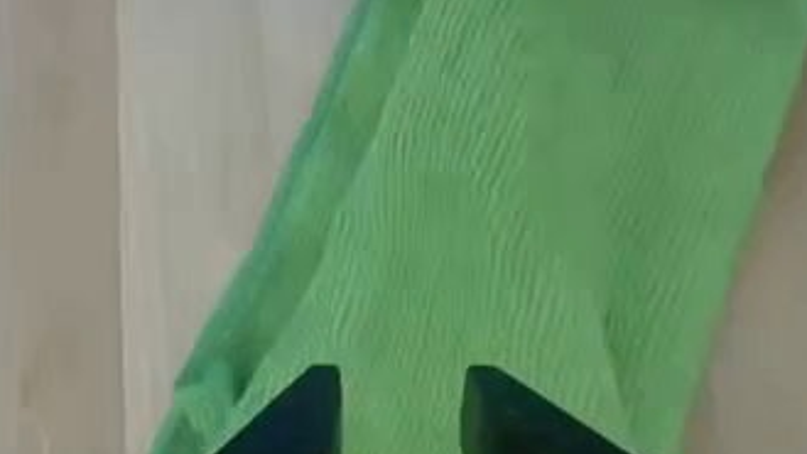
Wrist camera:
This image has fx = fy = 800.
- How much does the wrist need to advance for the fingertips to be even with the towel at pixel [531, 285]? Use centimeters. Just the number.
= 6.6
